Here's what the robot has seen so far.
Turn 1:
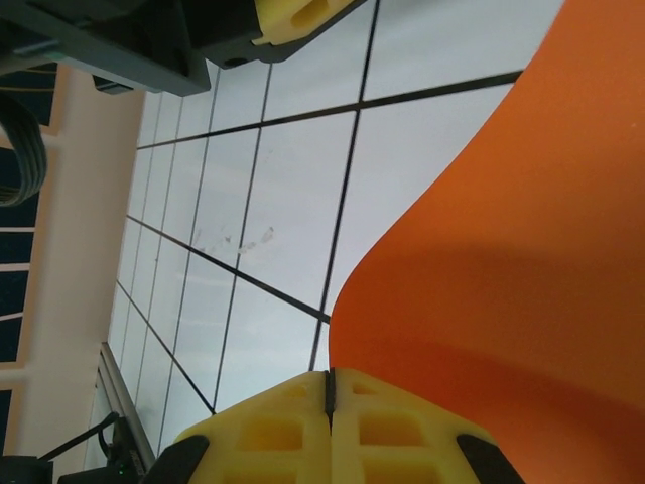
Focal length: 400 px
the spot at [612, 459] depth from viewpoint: 8.9 cm
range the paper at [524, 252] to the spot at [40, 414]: 75.3 cm
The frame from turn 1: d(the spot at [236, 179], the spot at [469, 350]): 21.4 cm
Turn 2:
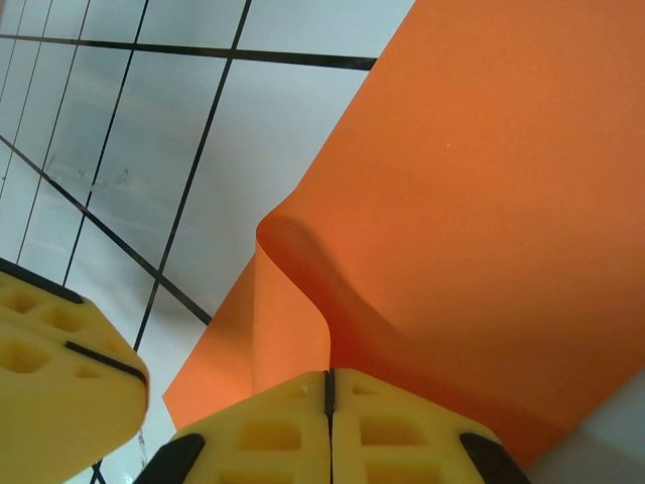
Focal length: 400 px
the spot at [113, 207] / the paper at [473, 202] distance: 19.2 cm
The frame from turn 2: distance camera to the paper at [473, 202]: 9.3 cm
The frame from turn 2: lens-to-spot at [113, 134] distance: 22.7 cm
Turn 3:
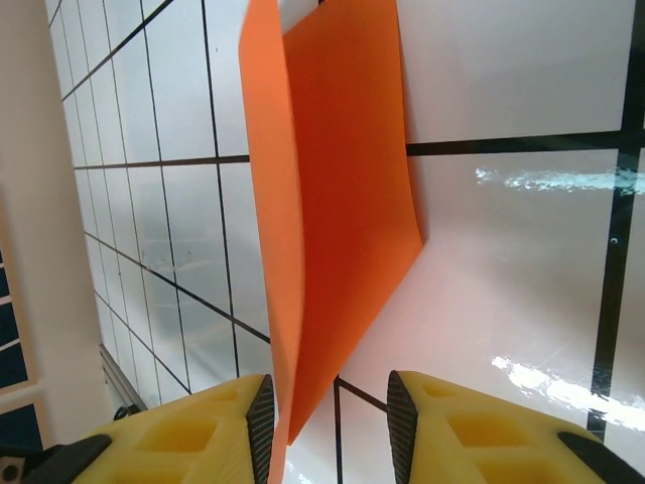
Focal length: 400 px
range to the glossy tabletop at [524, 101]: 9.9 cm
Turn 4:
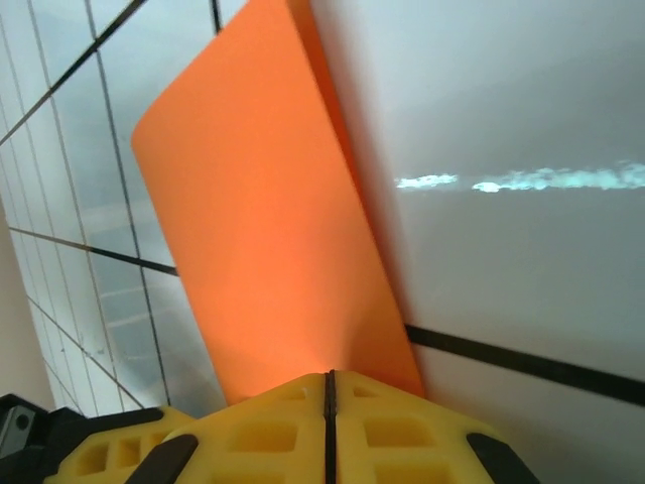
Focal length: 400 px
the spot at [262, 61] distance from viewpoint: 9.5 cm
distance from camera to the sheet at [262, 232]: 11.5 cm
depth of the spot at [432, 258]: 7.7 cm
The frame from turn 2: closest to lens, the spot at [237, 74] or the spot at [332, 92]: The spot at [332, 92]
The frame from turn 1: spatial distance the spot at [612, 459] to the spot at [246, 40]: 12.5 cm
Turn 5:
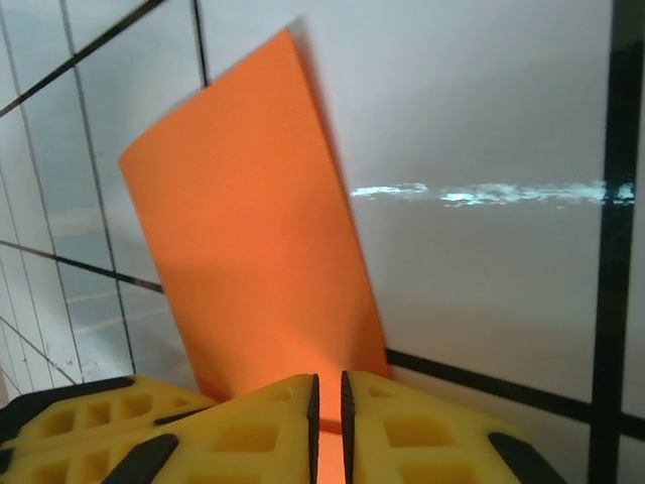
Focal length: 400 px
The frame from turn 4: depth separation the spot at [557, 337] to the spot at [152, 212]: 10.7 cm
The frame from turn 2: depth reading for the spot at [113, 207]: 21.4 cm
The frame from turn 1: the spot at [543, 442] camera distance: 10.1 cm
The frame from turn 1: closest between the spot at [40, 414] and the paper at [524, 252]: The paper at [524, 252]
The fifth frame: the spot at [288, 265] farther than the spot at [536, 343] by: 3.8 cm
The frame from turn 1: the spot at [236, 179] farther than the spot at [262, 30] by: 20.0 cm
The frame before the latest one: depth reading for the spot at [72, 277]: 32.0 cm
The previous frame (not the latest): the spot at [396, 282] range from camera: 8.4 cm
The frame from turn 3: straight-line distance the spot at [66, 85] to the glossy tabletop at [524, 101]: 64.1 cm
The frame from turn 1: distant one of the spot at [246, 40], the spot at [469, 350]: The spot at [469, 350]
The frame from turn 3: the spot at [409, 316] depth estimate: 14.1 cm
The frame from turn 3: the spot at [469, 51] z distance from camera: 10.8 cm
